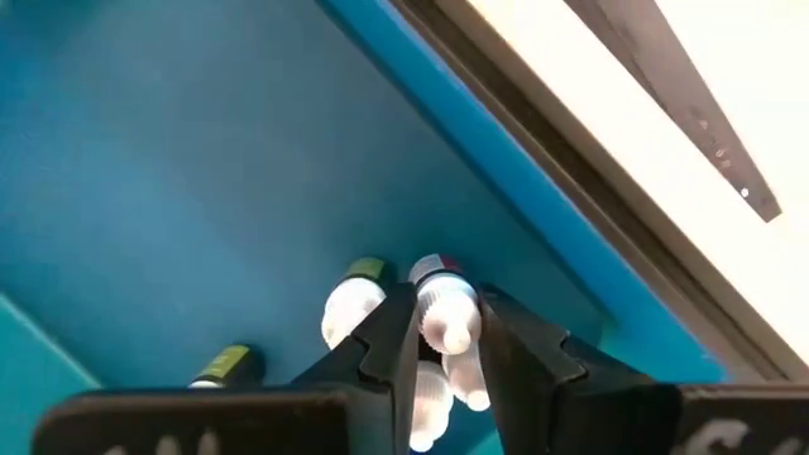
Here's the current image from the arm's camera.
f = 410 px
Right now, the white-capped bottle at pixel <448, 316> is 15mm from the gripper tips.
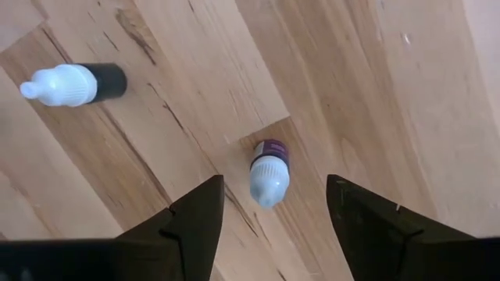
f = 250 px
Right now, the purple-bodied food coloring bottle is 8mm from the gripper tips.
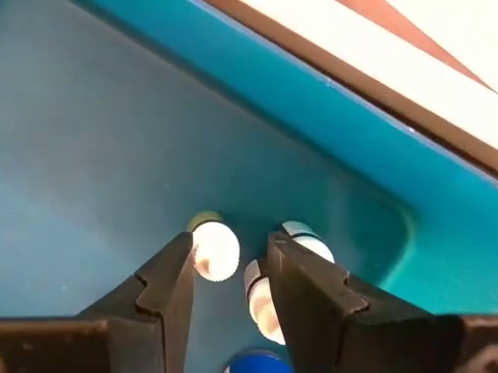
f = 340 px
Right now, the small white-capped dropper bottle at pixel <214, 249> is 6mm from the gripper tips.
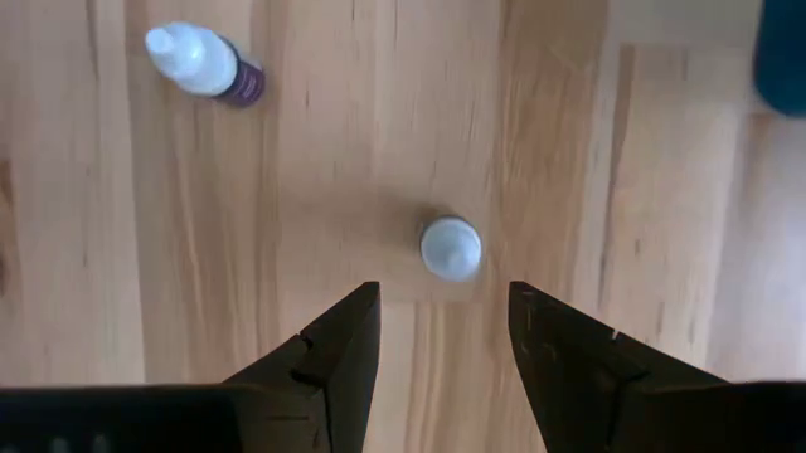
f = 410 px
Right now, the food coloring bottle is 14mm from the gripper tips.
